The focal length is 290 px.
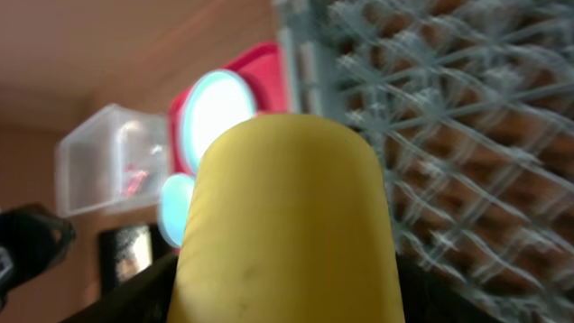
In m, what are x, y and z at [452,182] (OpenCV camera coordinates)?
(0.158, 0.020, 0.279)

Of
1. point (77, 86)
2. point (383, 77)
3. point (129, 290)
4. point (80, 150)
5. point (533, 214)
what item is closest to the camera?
point (129, 290)

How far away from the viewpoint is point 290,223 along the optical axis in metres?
0.071

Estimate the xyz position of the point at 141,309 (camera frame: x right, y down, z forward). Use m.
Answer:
(-0.034, 0.035, 0.068)

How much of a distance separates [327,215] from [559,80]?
272 mm

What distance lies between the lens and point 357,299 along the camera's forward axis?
0.067 meters

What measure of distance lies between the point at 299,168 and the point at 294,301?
33 millimetres

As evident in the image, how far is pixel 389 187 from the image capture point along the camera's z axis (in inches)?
12.37

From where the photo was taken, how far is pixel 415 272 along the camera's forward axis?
0.259 feet

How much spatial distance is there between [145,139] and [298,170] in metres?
0.565

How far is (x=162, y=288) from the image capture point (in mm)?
78

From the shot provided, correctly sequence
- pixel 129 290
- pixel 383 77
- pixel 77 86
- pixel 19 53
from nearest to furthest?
1. pixel 129 290
2. pixel 383 77
3. pixel 19 53
4. pixel 77 86

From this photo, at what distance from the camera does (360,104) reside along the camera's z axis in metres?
0.335

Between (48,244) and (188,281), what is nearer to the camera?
(188,281)

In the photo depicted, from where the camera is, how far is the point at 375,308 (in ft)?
0.223

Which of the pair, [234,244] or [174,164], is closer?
[234,244]

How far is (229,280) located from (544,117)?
289mm

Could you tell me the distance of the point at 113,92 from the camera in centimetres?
77.1

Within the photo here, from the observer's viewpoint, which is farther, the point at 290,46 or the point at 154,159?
the point at 154,159

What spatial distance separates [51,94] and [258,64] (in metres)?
0.771

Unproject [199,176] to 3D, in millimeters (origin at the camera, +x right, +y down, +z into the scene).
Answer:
(-29, 5, 96)

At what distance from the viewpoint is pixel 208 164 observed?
0.092m

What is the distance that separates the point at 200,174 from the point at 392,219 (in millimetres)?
263
